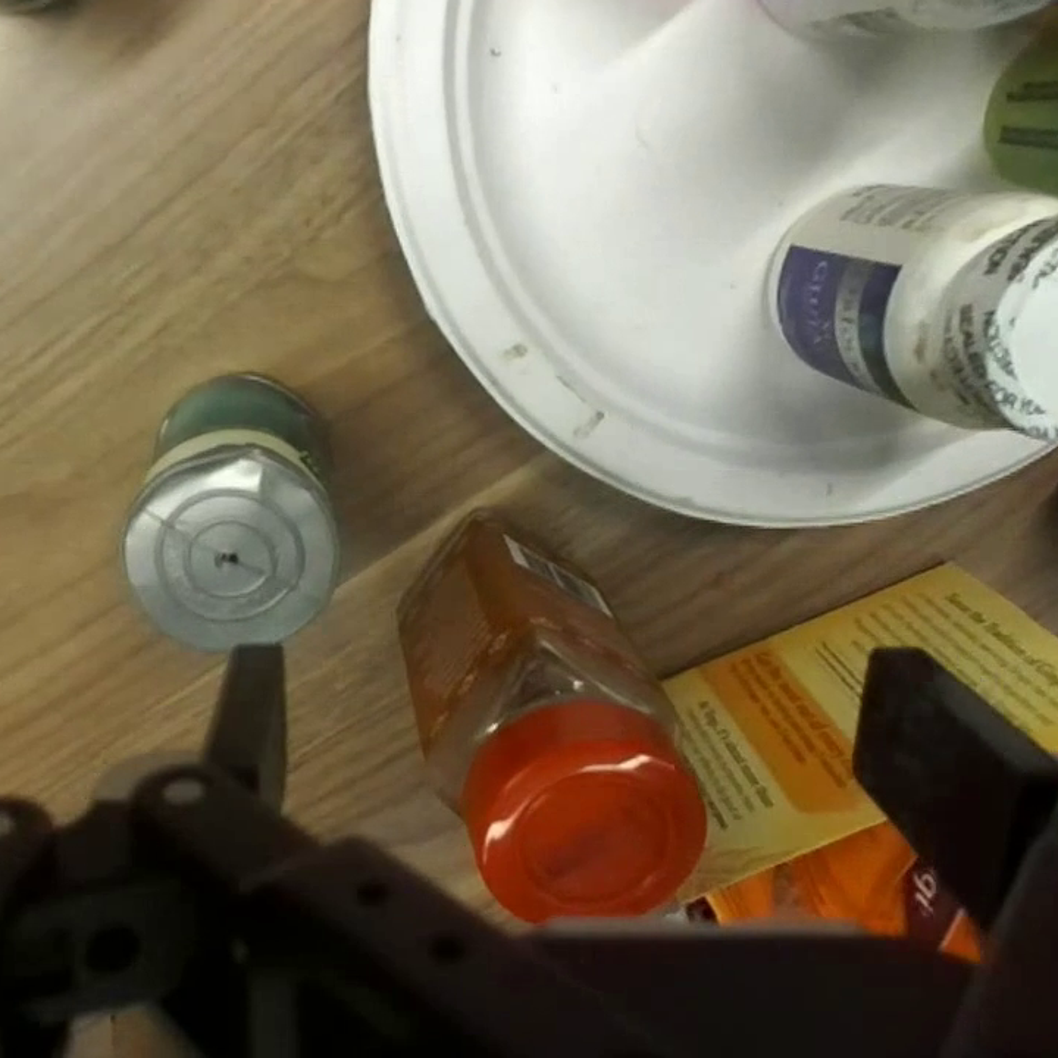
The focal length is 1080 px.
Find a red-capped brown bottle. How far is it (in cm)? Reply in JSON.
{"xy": [541, 713], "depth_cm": 20.4}
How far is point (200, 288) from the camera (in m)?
0.262
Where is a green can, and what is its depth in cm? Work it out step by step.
Pixel: (231, 537)
Endpoints: (127, 525), (329, 500)
Apparent span = sqrt((329 - 127)^2 + (525 - 500)^2) = 204 px
Actual span: about 4.1 cm
Depth = focal length * actual span / apparent span = 1080 * 4.1 / 204 = 21.7 cm
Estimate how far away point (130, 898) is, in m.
0.111
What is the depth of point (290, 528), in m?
0.217
